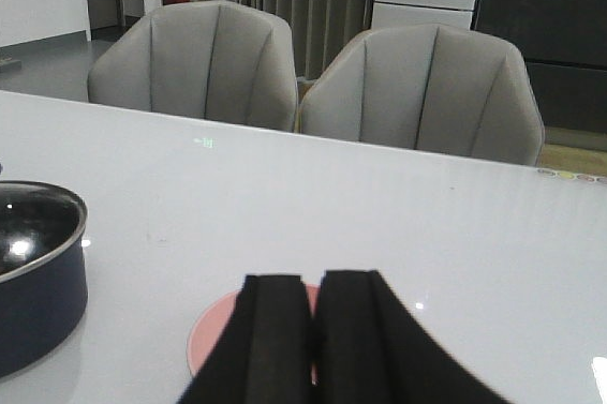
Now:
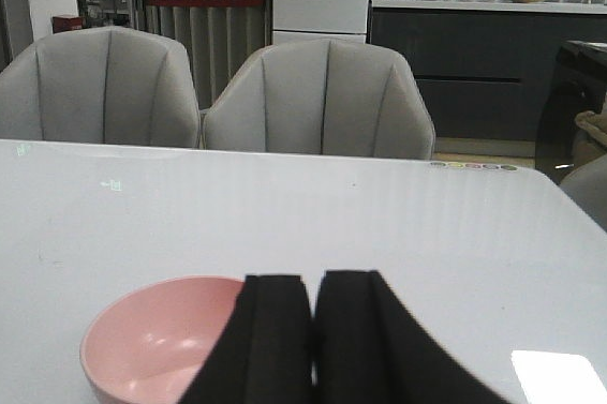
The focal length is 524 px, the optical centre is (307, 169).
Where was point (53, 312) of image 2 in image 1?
[158, 293]
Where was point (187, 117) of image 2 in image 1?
[285, 98]
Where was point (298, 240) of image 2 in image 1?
[391, 246]
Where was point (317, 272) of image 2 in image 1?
[409, 284]
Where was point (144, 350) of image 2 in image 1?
hidden
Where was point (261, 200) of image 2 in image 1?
[355, 196]
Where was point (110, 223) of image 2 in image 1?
[211, 206]
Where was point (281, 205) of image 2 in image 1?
[375, 204]
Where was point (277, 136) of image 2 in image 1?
[373, 122]
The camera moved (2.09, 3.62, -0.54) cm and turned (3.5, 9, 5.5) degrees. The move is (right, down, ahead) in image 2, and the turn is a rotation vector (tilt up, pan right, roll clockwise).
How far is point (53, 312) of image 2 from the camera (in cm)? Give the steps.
Match in image 1: (158, 293)
Lens distortion: small
Without the rotation = (158, 293) rotated by (-3.5, -9, -5.5) degrees = (76, 355)
Shift in y = 355 - 312 = 43 px
Pixels from centre = 355 - 169 = 186 px
Depth = (focal length * move down - pixels from centre * move ahead) / shift = (524 * 3.62 - 186 * (-0.54)) / 43 = (1896.88 - (-100.44)) / 43 = 1997.32 / 43 = 46.4 cm
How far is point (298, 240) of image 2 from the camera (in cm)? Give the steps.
Match in image 1: (391, 246)
Lens distortion: small
Without the rotation = (391, 246) rotated by (-3.5, -9, -5.5) degrees = (317, 273)
Shift in y = 273 - 240 = 33 px
Pixels from centre = 273 - 169 = 104 px
Depth = (focal length * move down - pixels from centre * move ahead) / shift = (524 * 3.62 - 104 * (-0.54)) / 33 = (1896.88 - (-56.16)) / 33 = 1953.04 / 33 = 59.2 cm
